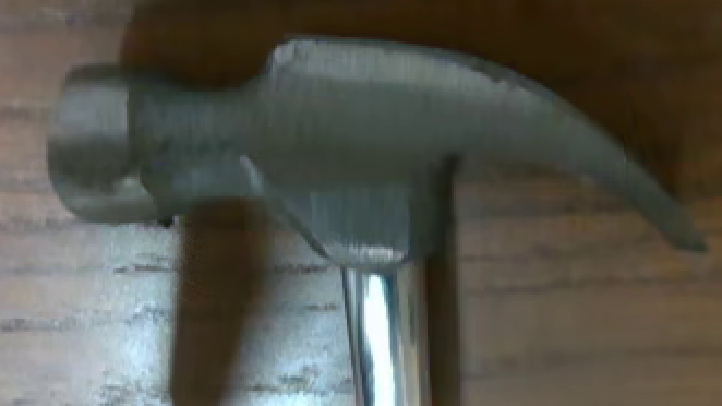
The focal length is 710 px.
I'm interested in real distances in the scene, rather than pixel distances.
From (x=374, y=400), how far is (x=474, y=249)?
0.88 inches

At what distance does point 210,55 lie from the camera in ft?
0.278

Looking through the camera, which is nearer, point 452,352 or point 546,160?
point 546,160

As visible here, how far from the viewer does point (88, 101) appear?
75 mm

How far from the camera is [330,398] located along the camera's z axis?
10.1 centimetres

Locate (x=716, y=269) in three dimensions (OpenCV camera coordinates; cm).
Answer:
(4.6, 0.8, 8.5)

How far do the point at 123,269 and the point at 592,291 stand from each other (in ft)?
0.200

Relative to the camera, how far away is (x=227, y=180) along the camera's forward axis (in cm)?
7.5

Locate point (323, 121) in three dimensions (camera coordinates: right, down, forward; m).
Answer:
(-0.003, -0.008, 0.073)

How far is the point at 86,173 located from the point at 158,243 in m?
0.022

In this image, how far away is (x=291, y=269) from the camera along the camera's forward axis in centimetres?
9.4

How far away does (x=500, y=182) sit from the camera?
85mm

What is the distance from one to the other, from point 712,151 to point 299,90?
0.048 metres

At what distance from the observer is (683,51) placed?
0.076 metres

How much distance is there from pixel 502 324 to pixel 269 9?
0.157 feet

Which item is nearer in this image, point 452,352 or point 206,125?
point 206,125

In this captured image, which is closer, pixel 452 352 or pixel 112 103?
pixel 112 103

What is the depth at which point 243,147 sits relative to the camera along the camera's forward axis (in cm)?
7.3

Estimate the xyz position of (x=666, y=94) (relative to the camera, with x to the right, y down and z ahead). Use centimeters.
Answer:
(3.5, -1.3, 7.8)

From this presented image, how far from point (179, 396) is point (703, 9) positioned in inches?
3.34

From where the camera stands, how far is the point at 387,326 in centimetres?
8.1
